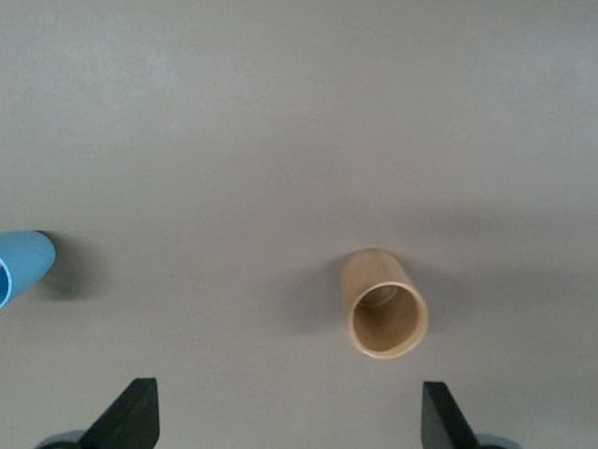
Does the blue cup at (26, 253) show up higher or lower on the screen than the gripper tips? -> Higher.
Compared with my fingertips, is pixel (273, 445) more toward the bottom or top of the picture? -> Bottom.
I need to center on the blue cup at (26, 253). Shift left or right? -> Left.
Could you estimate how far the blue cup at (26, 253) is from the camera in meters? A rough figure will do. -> 0.48m.
